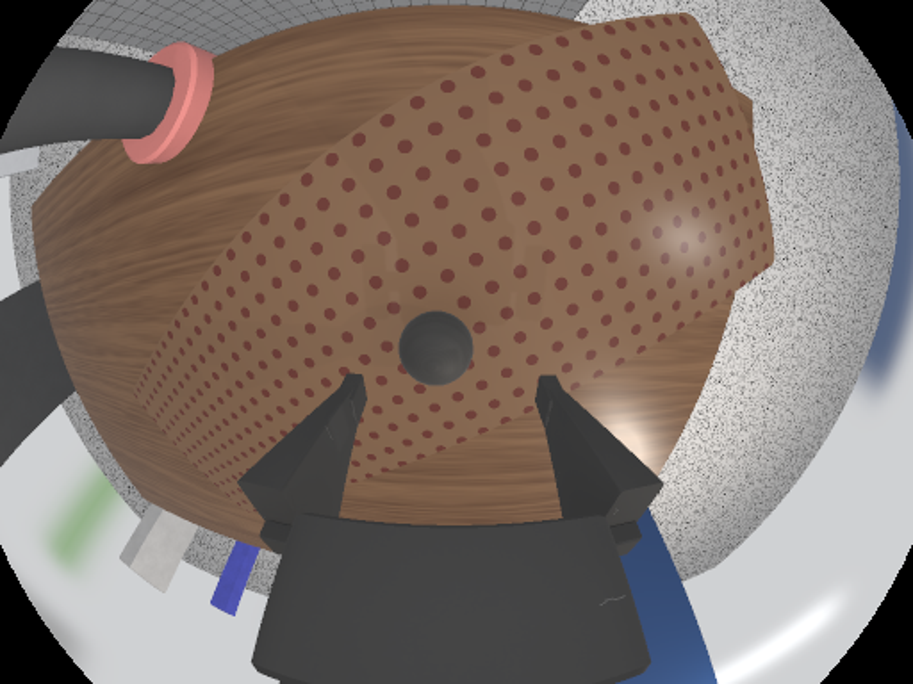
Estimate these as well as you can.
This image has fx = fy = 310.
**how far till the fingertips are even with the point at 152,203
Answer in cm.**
Around 6.9 centimetres.

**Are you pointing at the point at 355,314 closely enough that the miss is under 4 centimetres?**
No.

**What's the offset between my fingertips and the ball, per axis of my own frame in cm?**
Left 0.7 centimetres, up 0.4 centimetres, forward 2.7 centimetres.

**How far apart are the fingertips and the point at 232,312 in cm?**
Around 16.5 centimetres.

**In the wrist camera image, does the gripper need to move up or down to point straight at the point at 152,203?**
Up.

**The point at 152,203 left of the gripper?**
Yes.

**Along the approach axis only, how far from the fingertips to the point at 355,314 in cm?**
Around 6.5 centimetres.

